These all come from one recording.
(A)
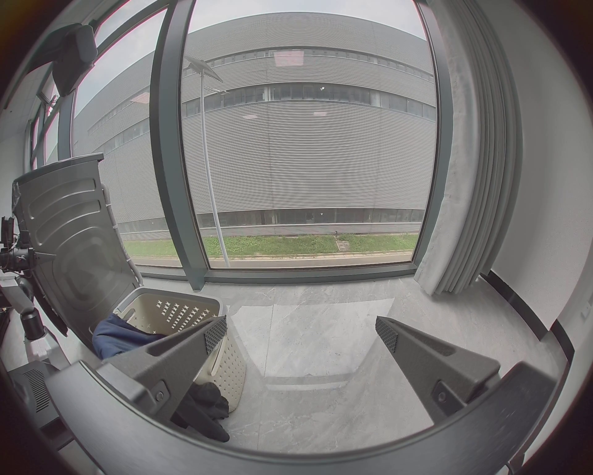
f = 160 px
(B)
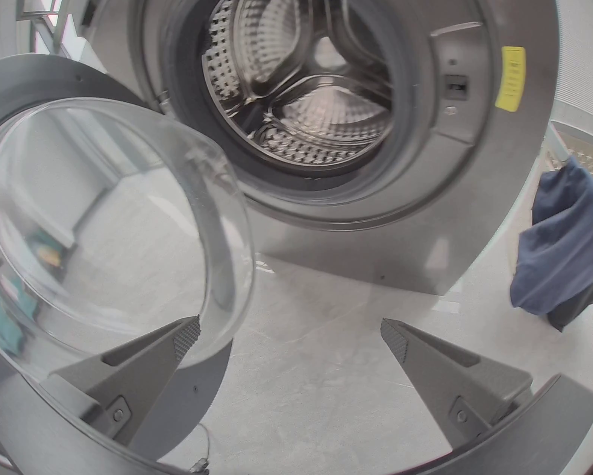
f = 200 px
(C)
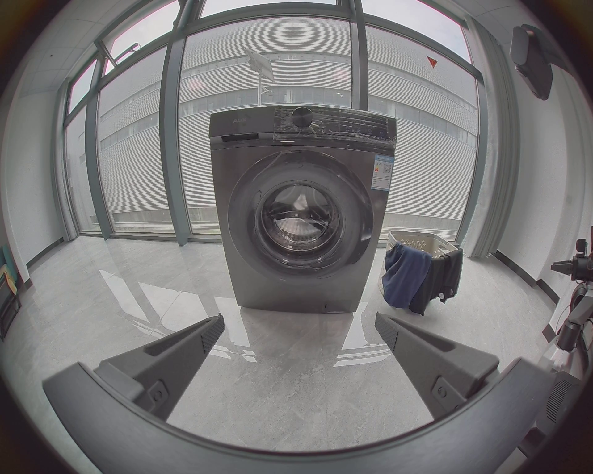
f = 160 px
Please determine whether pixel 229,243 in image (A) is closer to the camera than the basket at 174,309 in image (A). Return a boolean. False
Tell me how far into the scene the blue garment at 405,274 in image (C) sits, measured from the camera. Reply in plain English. 61.7cm from the camera.
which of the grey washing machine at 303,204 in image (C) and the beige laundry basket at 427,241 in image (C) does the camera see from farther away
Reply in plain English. It would be the beige laundry basket.
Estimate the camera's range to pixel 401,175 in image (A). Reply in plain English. It's 76.6cm away.
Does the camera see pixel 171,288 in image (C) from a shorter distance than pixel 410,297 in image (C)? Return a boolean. False
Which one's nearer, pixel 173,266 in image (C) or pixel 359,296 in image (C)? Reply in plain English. pixel 359,296 in image (C)
